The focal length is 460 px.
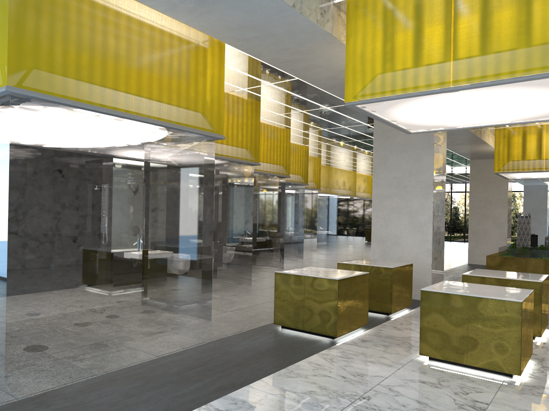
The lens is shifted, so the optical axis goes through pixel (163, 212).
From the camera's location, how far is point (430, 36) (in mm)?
6723

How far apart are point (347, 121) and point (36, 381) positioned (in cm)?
1533

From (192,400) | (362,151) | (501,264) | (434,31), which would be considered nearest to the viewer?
(192,400)

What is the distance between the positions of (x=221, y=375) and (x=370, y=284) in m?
5.92

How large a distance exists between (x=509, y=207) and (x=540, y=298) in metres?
17.7

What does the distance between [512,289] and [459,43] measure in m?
4.07

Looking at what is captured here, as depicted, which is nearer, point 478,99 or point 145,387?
point 145,387

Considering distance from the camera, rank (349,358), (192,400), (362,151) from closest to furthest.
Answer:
(192,400)
(349,358)
(362,151)

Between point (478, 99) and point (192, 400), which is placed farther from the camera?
point (478, 99)

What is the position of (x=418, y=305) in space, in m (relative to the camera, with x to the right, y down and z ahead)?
(6.65, 2.44, 11.92)

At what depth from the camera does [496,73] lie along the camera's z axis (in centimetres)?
617

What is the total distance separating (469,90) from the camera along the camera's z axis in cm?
659

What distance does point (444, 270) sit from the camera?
66.3 ft

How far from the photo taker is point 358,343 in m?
8.21

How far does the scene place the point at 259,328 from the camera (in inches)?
359

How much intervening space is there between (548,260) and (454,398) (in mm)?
15636

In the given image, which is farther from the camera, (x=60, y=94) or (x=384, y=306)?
(x=384, y=306)

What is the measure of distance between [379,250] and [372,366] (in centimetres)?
740

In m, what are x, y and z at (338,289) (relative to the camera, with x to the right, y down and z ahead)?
(3.14, 1.38, 8.24)

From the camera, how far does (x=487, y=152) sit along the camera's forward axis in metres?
20.9

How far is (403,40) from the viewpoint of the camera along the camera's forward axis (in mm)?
6972

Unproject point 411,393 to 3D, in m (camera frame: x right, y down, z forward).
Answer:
(3.21, 2.36, 5.94)

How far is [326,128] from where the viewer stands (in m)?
18.8
